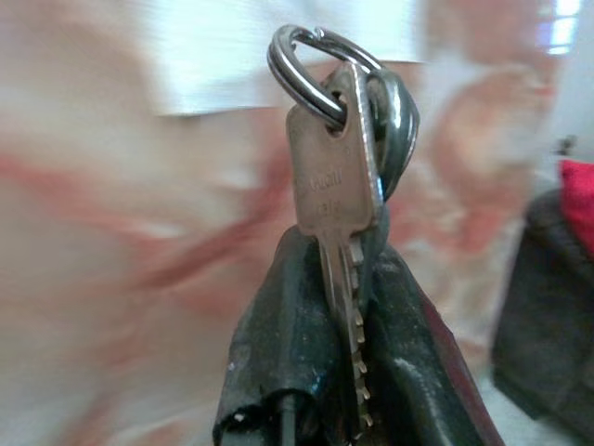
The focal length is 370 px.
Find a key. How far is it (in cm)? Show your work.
Pixel: (337, 190)
Endpoints: (329, 129), (368, 426)
Size in pixels = √((368 - 329)² + (426 - 129)²) = 300 px
Physical size ≈ 5.0 cm
Depth = focal length × physical size / size in pixels = 370 × 5.0 / 300 = 6.2 cm
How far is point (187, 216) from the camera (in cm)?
11.3
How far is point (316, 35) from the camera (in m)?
0.080
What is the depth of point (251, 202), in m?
0.129
